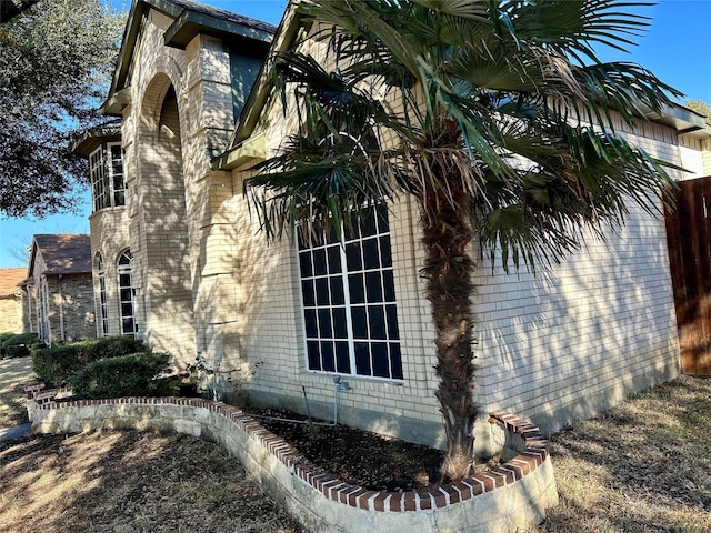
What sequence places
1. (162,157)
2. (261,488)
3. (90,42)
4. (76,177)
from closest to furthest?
1. (261,488)
2. (162,157)
3. (90,42)
4. (76,177)

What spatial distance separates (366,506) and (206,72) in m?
8.12

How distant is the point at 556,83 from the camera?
3.84 meters

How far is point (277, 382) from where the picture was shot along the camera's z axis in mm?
8172

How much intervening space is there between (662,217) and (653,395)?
3144mm

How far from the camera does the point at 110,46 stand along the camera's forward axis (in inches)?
579

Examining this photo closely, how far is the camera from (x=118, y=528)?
4.71 metres

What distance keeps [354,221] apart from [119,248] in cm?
998

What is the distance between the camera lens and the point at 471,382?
13.6 feet

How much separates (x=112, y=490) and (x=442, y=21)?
5.96m

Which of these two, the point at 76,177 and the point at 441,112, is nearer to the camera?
the point at 441,112

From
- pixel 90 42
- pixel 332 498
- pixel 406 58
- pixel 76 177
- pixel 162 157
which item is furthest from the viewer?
pixel 76 177

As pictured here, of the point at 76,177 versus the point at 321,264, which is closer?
the point at 321,264

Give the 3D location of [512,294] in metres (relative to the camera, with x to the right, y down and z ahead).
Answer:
(1.82, 0.33, 5.61)

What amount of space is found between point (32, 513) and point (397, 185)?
210 inches

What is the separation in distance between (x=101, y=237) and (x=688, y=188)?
14.5m

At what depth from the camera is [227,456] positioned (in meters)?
6.24

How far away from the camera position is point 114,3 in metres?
15.7

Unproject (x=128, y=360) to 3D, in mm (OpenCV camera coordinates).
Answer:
(-4174, 1725, 8891)

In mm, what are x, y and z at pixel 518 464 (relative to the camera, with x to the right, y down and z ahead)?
(1307, 1593, 3887)

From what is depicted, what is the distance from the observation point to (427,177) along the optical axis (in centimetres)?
407

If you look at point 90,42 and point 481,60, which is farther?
point 90,42

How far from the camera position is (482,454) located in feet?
16.8
